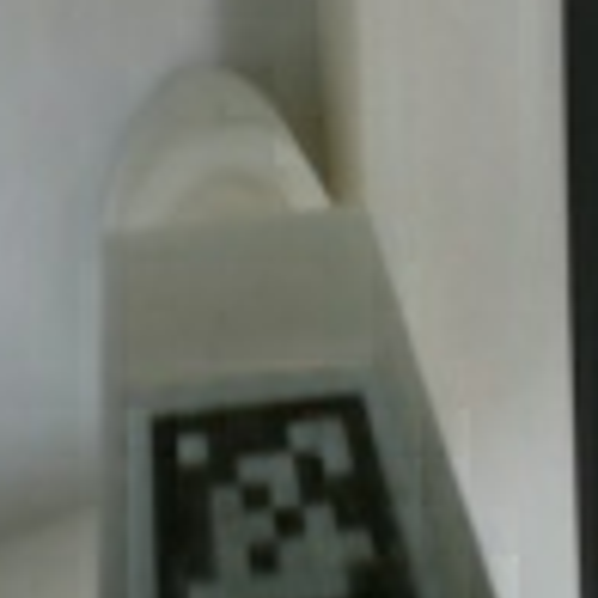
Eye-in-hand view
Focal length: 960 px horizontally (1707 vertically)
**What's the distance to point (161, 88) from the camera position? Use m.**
Roughly 0.142 metres

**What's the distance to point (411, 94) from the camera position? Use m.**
Roughly 0.122 metres

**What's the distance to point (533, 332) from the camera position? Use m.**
Roughly 0.130 metres

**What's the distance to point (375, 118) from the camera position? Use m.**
Roughly 0.123 metres

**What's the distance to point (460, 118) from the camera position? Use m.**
Roughly 0.124 metres

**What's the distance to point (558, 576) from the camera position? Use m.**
Roughly 0.136 metres

